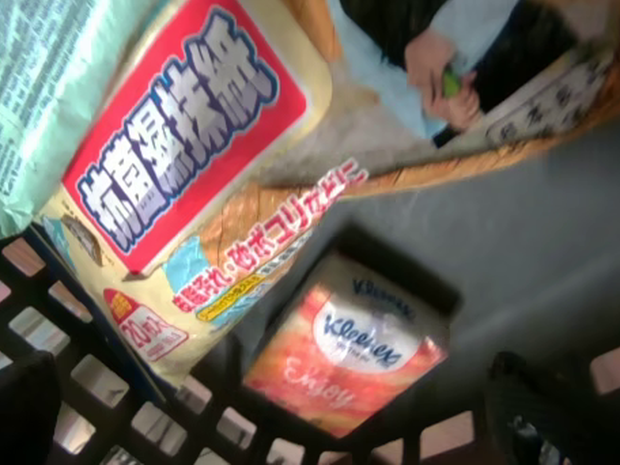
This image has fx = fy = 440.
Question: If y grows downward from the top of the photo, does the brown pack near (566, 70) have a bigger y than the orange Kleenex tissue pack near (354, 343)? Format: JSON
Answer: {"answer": "no"}

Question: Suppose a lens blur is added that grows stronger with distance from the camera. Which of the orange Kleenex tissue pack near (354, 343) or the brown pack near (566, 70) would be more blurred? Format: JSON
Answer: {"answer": "the orange Kleenex tissue pack"}

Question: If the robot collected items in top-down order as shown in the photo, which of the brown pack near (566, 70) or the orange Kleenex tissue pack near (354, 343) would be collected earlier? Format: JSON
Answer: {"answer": "the brown pack"}

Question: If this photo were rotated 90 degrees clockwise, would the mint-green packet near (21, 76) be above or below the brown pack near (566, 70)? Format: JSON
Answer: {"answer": "above"}

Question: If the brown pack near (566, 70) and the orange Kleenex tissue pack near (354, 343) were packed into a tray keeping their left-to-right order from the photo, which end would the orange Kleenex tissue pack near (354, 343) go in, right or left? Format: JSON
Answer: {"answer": "left"}

